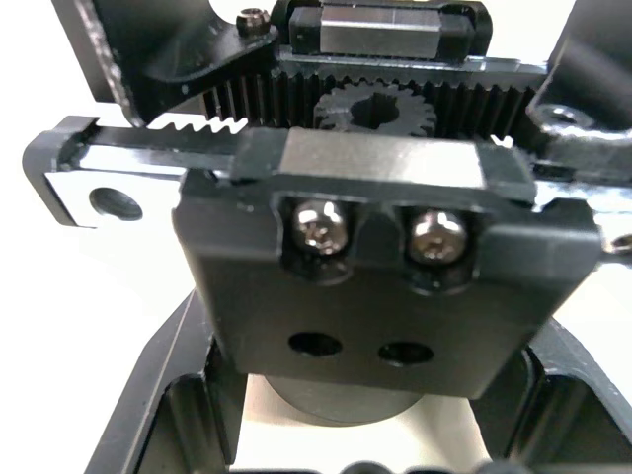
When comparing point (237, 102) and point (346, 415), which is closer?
point (237, 102)

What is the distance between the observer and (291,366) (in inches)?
2.44

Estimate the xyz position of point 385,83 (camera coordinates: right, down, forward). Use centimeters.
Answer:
(1.4, -2.8, 7.3)

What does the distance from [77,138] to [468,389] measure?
0.071 m

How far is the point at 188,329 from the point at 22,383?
0.177 feet

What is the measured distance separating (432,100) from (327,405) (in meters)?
0.071

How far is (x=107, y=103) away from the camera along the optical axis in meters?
0.060

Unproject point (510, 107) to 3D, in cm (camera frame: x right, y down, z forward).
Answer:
(3.4, -2.2, 6.7)

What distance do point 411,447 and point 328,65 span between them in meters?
0.079

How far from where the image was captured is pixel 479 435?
3.20 inches

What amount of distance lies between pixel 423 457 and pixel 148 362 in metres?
0.059

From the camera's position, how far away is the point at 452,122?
0.072m

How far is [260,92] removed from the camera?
2.71 inches

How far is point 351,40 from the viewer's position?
6.7 cm

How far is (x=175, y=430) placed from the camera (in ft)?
0.206

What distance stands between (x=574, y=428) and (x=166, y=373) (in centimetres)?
6.7

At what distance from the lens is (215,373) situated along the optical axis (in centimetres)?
6.8

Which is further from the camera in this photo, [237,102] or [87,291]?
[87,291]

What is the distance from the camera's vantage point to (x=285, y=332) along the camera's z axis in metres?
0.056

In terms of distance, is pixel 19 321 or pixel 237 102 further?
pixel 19 321

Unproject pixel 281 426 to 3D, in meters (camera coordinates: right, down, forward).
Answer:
(-0.007, 0.043, 0.086)
